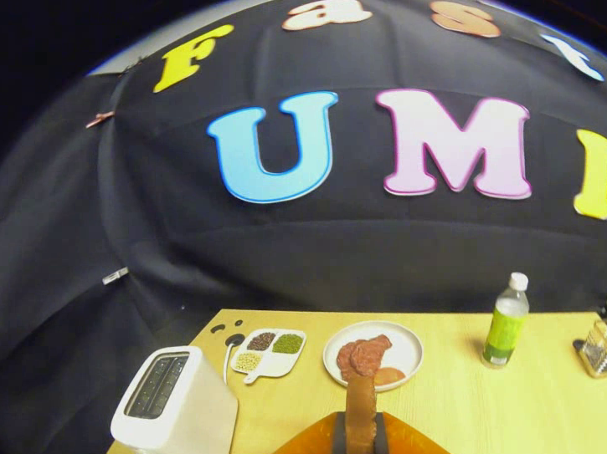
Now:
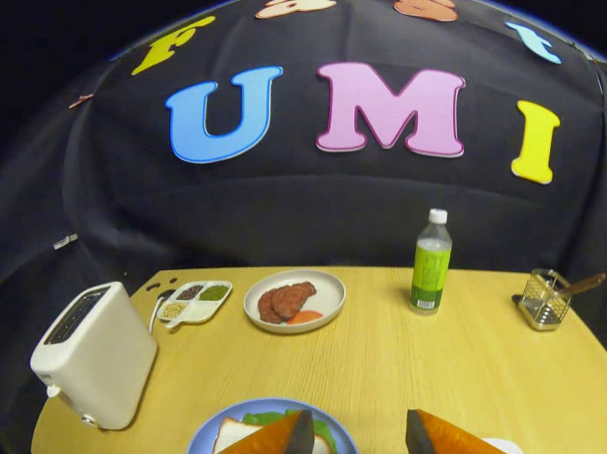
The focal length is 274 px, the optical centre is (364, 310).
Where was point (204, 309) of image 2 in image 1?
[281, 363]
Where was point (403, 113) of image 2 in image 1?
[471, 151]
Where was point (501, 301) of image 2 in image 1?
[563, 348]
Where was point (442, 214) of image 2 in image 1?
[522, 279]
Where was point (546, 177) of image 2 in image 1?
[605, 213]
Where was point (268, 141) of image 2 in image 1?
[332, 181]
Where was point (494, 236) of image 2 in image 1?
[556, 276]
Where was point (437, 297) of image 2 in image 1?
[509, 353]
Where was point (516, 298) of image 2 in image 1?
[576, 343]
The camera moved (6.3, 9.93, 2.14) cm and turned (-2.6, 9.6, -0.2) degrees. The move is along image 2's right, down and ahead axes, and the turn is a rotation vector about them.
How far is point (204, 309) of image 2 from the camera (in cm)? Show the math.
Match in image 1: (281, 363)
Lens distortion: too large to triangulate
Depth by eye: about 50.5 cm
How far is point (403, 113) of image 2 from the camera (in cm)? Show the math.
Match in image 1: (471, 151)
Lens distortion: too large to triangulate
Depth by eye: about 46.1 cm
